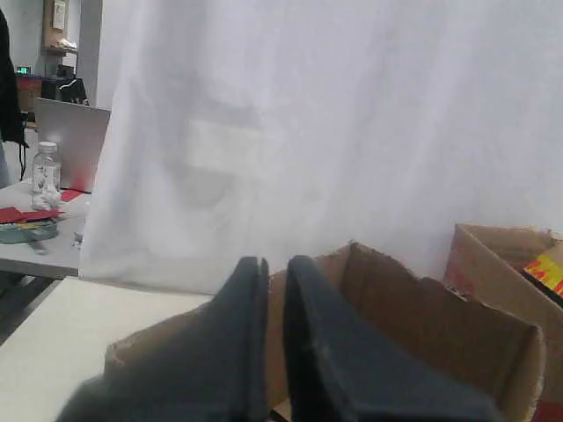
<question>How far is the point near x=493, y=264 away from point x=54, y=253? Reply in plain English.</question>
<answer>Between the point near x=493, y=264 and point x=54, y=253, the distance is 752 millimetres.</answer>
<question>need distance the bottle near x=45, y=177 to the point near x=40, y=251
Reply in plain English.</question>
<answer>distance from the bottle near x=45, y=177 to the point near x=40, y=251 is roughly 344 millimetres</answer>
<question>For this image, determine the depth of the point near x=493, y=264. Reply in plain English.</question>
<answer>Looking through the camera, the point near x=493, y=264 is about 552 millimetres away.</answer>
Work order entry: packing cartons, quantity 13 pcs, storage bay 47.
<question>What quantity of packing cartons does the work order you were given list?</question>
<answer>The work order lists 13 pcs of packing cartons.</answer>
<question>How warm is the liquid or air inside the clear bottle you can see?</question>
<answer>I can't tell from a photo.</answer>
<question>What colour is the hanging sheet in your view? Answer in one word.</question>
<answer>White</answer>
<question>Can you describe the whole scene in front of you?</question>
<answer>An open brown cardboard box sits on a pale surface in front of me, with the dark, blurry fingers of my gripper over it. A white sheet hangs behind it, and another cardboard box is partly visible on the right. On the left, past the sheet, there's a table with a clear bottle, a laptop-like screen and some red and green items.</answer>
